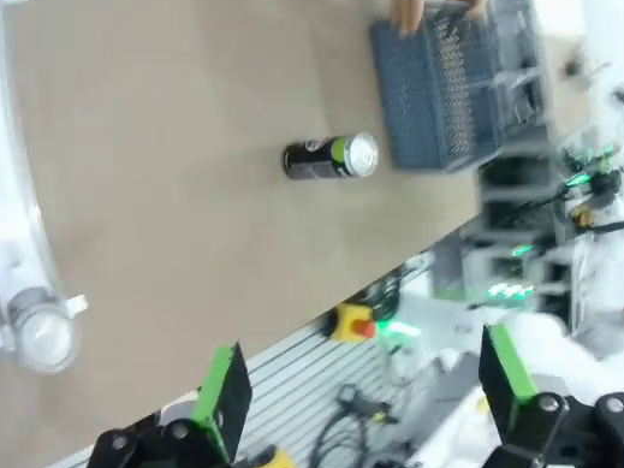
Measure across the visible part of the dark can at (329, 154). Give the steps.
Real size ≈ 5.2 cm
Edge pixels: (328, 138), (332, 177)
Size in the image = sqrt((332 - 328)^2 + (177 - 138)^2) = 39 px
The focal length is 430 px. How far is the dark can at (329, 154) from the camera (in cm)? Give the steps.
Depth = focal length * real size / size in the image = 430 * 5.2 / 39 = 57.3 cm
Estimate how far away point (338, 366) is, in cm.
93.0
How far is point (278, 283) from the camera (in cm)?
63.3
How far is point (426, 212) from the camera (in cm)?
91.9
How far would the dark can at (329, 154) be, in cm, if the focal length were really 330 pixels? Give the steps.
Depth = focal length * real size / size in the image = 330 * 5.2 / 39 = 44.0 cm
